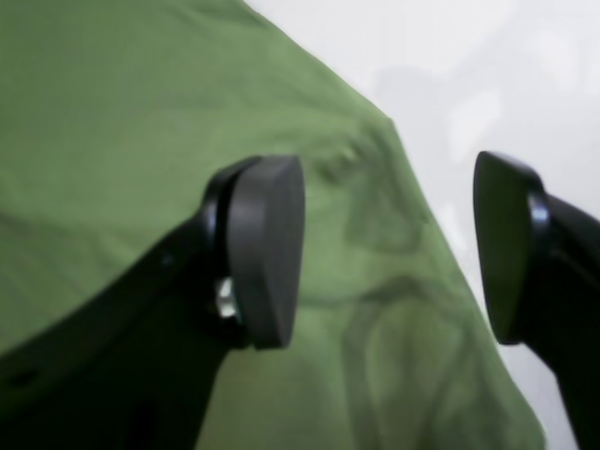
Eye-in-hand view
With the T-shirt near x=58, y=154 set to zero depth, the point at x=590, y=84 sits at -8.2 centimeters.
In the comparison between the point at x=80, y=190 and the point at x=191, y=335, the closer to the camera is the point at x=191, y=335.
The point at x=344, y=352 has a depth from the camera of 21.4 centimeters.
